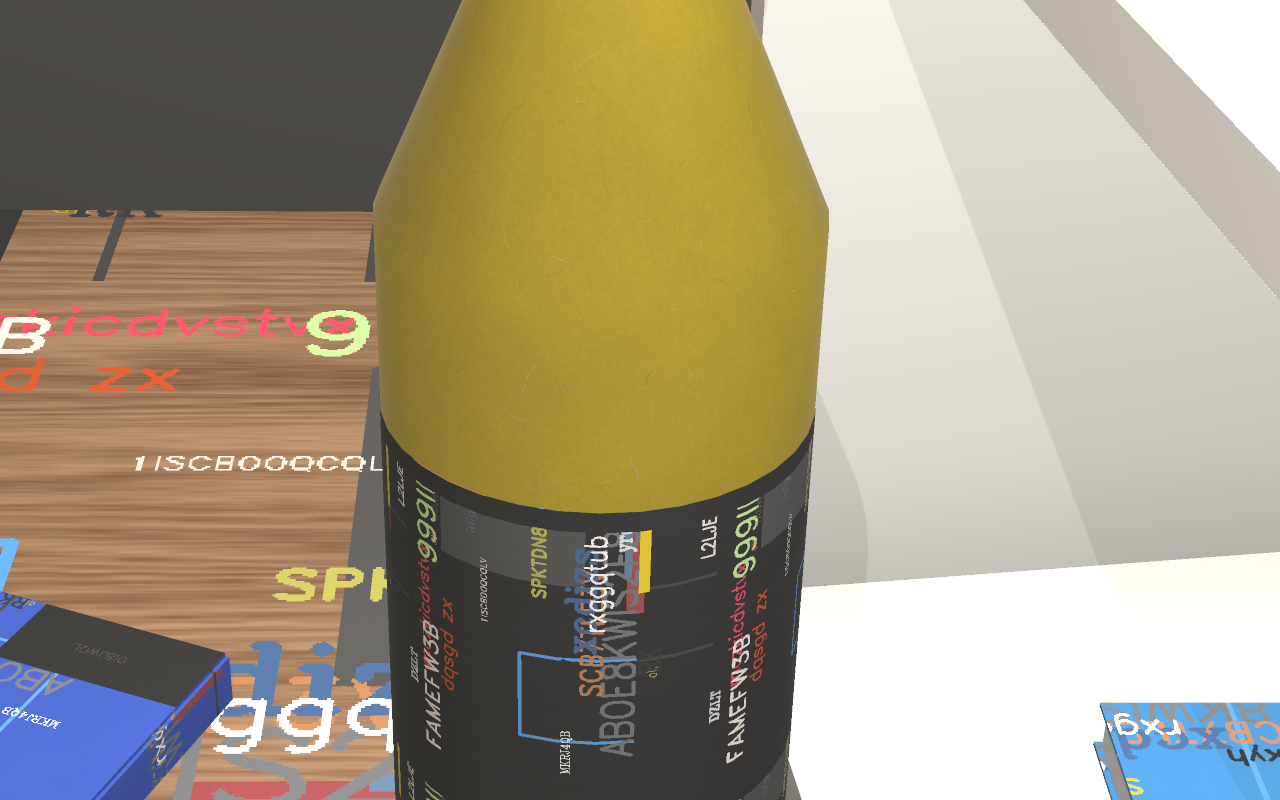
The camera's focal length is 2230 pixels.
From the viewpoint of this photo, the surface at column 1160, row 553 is 58.9 centimetres away.
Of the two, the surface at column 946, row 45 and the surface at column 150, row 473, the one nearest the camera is the surface at column 946, row 45.
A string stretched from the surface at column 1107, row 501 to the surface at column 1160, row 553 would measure 2.5 centimetres.
